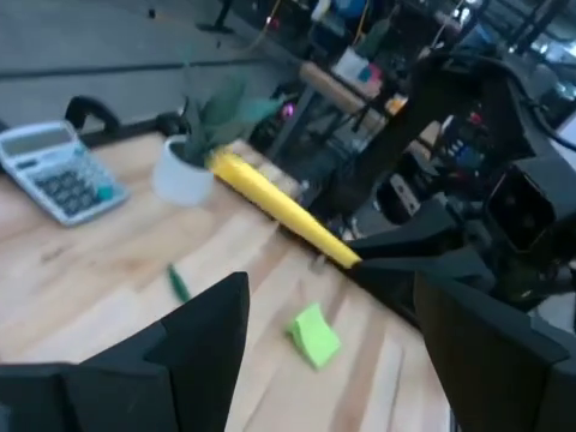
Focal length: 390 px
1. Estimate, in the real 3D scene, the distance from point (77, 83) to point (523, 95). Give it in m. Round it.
About 2.74 m.
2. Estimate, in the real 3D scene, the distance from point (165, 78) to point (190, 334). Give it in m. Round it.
About 3.50 m.
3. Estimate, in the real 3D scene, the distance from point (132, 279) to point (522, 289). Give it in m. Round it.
About 0.44 m.
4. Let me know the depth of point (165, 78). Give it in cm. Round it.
I'd say 322 cm.
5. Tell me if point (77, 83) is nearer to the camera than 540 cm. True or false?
true
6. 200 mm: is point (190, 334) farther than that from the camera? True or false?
false
